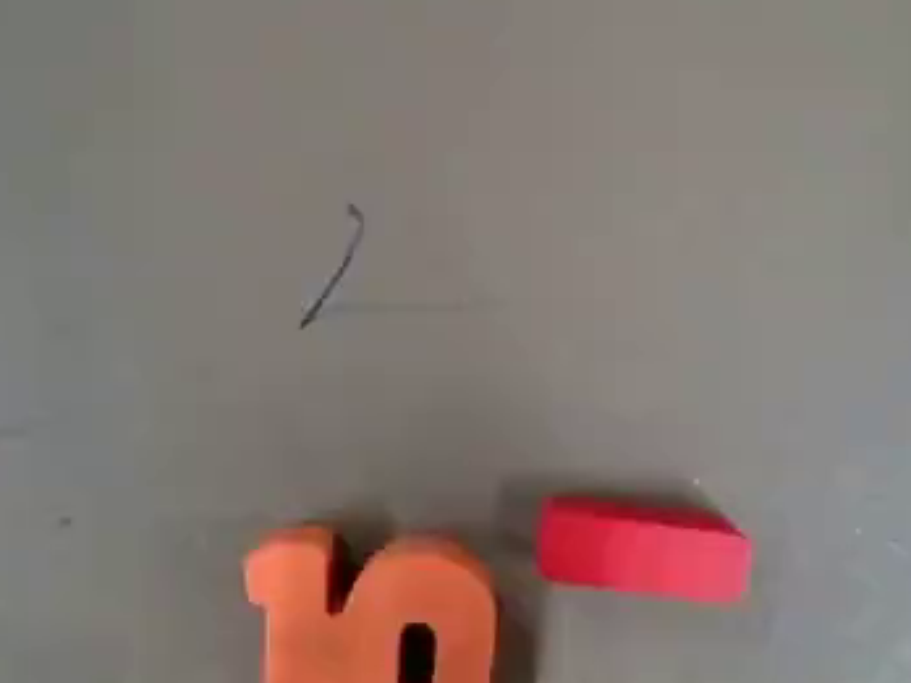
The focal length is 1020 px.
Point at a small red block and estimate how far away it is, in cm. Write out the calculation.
Position in the image: (645, 556)
Endpoints: (534, 533), (752, 557)
Apparent size = sqrt((752 - 534)^2 + (557 - 533)^2) = 219 px
Actual size: about 3.3 cm
Distance = focal length * actual size / apparent size = 1020 * 3.3 / 219 = 15.4 cm
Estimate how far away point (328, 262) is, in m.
0.160
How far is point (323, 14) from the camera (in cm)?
15.4
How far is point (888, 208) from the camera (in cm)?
15.5
